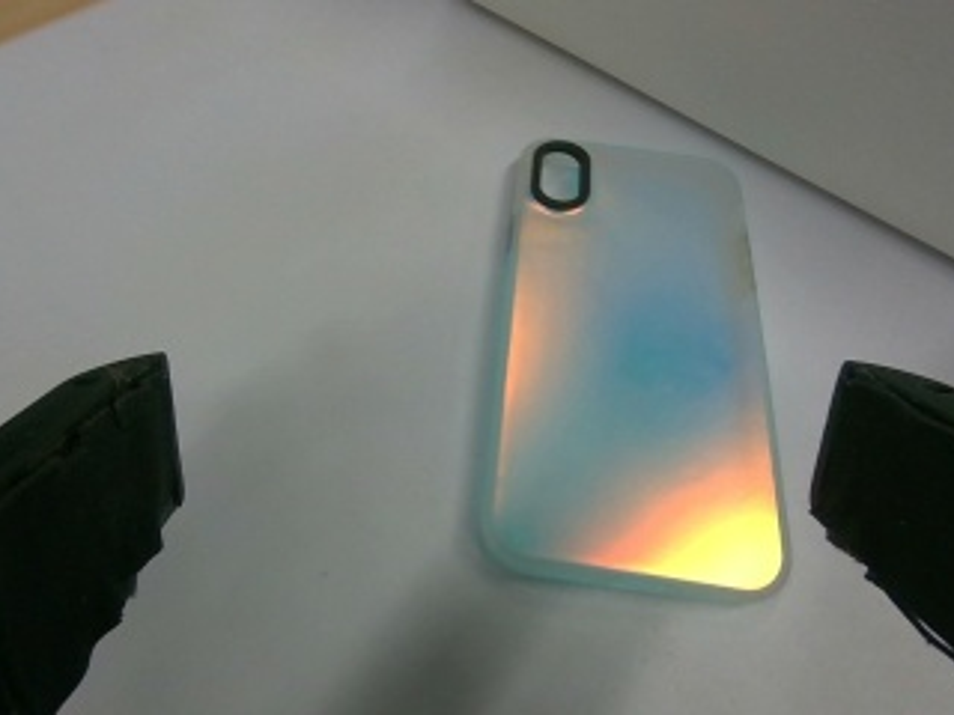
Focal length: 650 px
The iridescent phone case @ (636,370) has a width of 8 cm.
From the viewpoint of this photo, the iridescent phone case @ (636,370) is 18 cm away.
